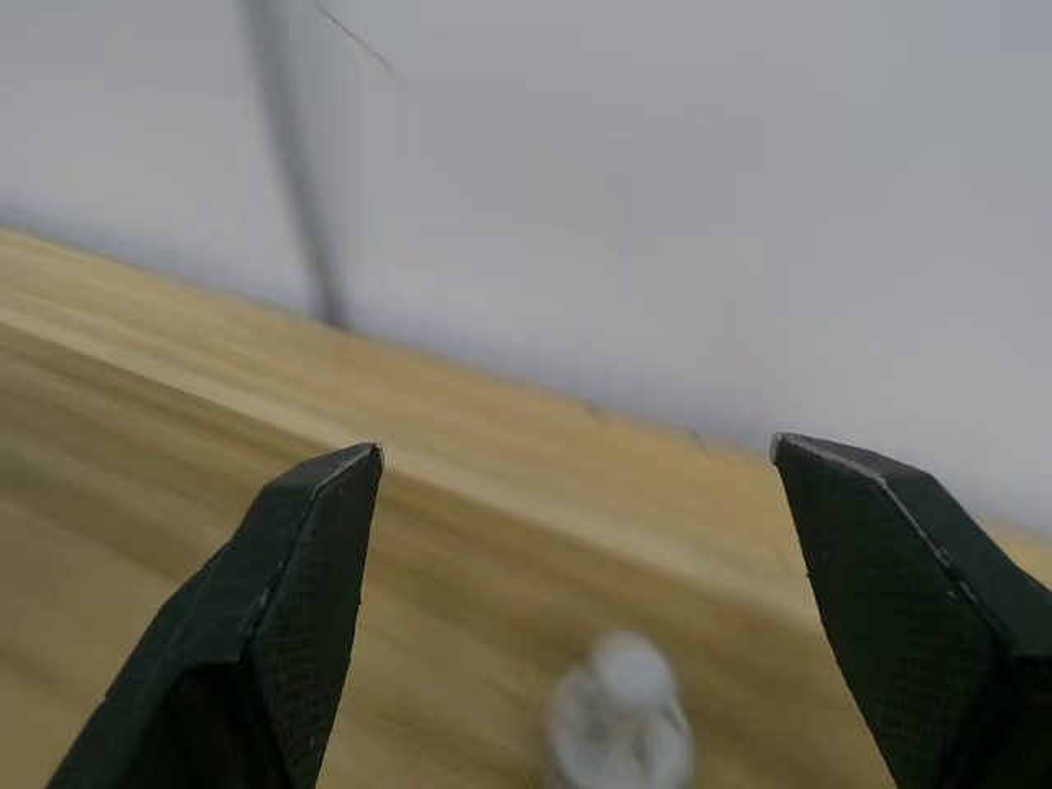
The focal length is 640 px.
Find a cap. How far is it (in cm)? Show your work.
Pixel: (617, 724)
Endpoints: (546, 710), (682, 710)
Span in the image = 682 - 546 = 136 px
Real span ≈ 2.4 cm
Distance from the camera = focal length × real span / span in the image = 640 × 2.4 / 136 = 11.3 cm
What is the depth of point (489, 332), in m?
0.236
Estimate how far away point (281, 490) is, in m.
0.075
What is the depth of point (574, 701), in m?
0.115
